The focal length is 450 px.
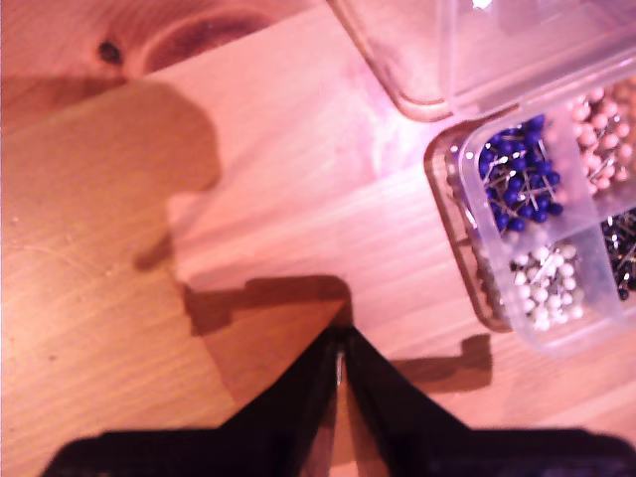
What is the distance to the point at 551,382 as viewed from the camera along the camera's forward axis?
144 mm

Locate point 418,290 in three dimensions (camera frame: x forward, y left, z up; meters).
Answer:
(0.133, -0.028, -0.014)

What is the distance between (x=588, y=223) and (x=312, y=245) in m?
0.072

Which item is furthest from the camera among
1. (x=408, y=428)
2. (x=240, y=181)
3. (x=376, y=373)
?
(x=240, y=181)

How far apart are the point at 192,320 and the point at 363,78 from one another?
0.082m

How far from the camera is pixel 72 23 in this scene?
10.9 cm

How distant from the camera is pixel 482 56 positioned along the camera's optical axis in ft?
0.390

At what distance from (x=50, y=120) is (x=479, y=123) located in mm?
111

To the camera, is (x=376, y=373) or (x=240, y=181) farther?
(x=240, y=181)

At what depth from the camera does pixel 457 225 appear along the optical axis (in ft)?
0.425

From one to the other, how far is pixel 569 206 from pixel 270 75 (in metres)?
0.083

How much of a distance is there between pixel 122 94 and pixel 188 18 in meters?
0.025

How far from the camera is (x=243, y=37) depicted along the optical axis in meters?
0.114

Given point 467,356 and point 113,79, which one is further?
point 467,356

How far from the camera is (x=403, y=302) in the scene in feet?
0.437

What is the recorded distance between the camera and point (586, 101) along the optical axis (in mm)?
119

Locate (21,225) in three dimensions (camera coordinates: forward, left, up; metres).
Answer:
(0.118, 0.079, 0.005)

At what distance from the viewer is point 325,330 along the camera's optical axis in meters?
0.131

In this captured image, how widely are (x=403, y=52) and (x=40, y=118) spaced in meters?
0.094

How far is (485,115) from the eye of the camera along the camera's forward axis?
0.359ft

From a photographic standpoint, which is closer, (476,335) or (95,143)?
(95,143)

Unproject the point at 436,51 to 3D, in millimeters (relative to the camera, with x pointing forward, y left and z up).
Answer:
(118, -29, 50)

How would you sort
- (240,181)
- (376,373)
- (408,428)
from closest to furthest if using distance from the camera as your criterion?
1. (408,428)
2. (376,373)
3. (240,181)
